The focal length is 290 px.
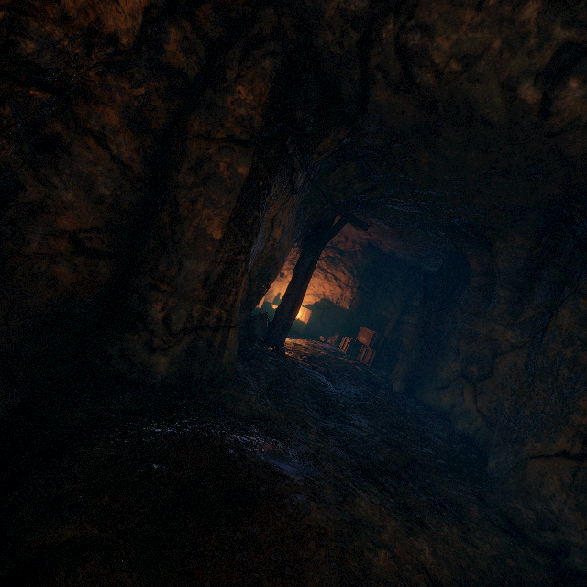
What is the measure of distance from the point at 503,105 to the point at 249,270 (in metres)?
3.96

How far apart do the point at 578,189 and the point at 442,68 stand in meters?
2.68

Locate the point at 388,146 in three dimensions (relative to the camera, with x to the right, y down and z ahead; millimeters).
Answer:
(1599, -2480, 4945)

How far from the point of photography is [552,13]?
285 cm

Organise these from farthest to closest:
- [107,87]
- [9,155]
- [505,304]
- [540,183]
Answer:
[505,304], [540,183], [107,87], [9,155]

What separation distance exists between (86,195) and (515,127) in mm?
5070

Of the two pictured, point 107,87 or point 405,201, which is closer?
point 107,87

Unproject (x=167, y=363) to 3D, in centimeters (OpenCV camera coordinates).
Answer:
(-153, 85, 356)

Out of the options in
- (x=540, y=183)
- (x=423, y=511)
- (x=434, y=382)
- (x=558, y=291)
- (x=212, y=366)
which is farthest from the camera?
(x=434, y=382)

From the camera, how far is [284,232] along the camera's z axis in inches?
232

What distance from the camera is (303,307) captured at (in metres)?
12.3

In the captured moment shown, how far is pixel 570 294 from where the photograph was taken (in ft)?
15.8

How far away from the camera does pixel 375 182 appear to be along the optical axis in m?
6.24

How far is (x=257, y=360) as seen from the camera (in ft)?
19.4

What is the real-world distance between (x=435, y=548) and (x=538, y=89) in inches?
185

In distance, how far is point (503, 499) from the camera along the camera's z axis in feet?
12.7

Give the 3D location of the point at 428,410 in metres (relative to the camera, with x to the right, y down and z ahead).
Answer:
(3.70, 3.20, 8.02)

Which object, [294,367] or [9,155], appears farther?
[294,367]

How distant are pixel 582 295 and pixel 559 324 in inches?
23.5

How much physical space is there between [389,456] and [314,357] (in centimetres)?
463

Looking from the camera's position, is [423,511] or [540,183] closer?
[423,511]

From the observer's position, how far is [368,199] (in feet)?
22.4

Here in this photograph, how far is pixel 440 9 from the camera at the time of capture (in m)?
3.03
